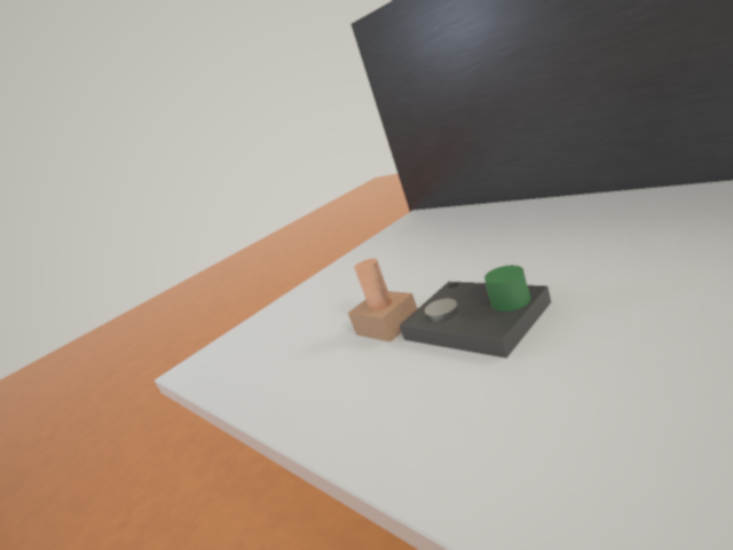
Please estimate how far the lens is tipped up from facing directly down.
70 degrees
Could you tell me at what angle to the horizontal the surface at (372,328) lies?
90 degrees
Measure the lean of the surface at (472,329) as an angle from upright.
89 degrees
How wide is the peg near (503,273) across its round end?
0.048 m
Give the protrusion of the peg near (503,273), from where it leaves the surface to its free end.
0.039 m
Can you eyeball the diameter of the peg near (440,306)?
0.044 m
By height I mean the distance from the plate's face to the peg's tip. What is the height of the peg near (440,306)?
0.011 m
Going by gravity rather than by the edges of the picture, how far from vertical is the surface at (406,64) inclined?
0 degrees
